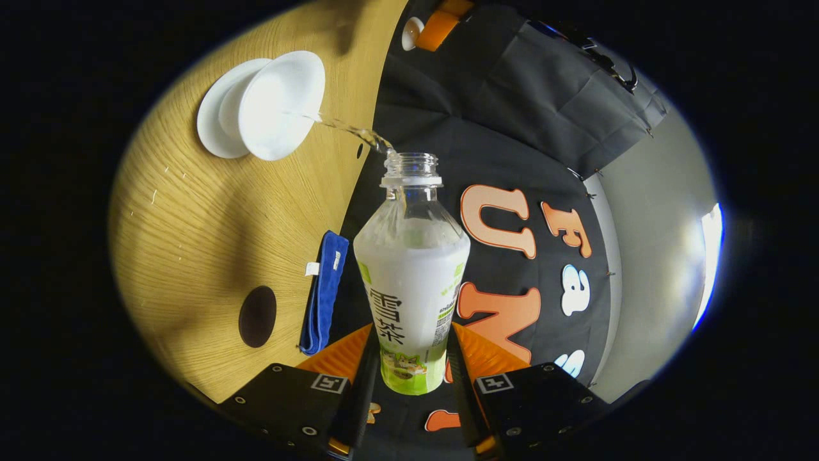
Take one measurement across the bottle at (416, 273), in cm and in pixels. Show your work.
Actual size ≈ 4.7 cm
Endpoints: (358, 262), (460, 282)
Size in pixels = sqrt((460 - 358)^2 + (282 - 262)^2) = 104 px
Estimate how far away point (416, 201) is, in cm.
9.1
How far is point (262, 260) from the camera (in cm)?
19.0
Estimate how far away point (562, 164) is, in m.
0.94
